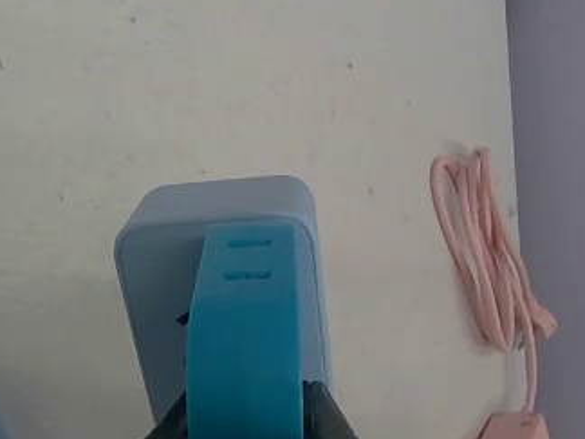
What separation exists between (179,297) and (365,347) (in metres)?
0.304

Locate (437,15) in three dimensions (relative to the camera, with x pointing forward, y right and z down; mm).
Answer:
(575, 116, -162)

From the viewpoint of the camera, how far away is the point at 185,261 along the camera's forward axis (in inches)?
5.57

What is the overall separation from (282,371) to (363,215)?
354 mm

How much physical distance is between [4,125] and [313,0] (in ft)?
0.759

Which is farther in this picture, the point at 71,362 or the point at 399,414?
the point at 399,414

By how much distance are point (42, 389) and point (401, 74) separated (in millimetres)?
349

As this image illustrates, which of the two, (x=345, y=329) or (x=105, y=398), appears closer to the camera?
(x=105, y=398)

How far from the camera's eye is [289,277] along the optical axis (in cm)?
11.4

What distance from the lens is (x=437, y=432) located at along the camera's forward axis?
1.628 feet

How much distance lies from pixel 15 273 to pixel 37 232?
1.8 cm

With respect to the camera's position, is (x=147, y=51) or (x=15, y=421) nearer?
(x=15, y=421)

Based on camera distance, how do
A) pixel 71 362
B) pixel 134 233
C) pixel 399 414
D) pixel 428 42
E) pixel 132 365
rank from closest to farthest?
pixel 134 233 → pixel 71 362 → pixel 132 365 → pixel 399 414 → pixel 428 42

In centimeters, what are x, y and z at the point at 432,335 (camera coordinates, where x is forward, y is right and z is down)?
(50.5, 10.1, 8.4)

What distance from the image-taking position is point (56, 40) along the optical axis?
28.6cm

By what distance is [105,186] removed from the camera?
296mm

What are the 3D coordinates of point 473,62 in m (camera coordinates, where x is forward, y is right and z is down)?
(0.624, 0.158, -0.136)

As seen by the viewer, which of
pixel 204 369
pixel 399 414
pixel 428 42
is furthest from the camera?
pixel 428 42

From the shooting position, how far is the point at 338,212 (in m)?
0.429

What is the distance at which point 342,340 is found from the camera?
0.414m

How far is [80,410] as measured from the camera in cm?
27.1

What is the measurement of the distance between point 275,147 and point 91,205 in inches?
5.05

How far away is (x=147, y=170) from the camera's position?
314mm
